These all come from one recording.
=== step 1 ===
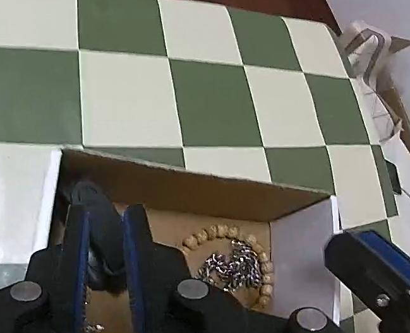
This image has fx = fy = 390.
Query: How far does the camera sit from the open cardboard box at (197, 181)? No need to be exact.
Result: 212mm
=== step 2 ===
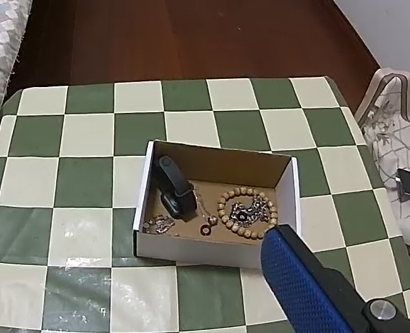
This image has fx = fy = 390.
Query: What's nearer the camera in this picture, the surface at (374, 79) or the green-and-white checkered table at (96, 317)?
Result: the green-and-white checkered table at (96, 317)
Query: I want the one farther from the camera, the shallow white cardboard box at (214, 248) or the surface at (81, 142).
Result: the surface at (81, 142)
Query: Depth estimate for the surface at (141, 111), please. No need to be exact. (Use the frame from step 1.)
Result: 279mm
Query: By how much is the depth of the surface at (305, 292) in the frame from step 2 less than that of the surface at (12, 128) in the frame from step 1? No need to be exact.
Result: 134mm
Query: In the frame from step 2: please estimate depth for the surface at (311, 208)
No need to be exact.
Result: 507mm
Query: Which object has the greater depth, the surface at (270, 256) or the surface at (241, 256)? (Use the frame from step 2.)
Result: the surface at (241, 256)
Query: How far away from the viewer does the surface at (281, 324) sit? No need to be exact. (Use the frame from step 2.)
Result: 414mm
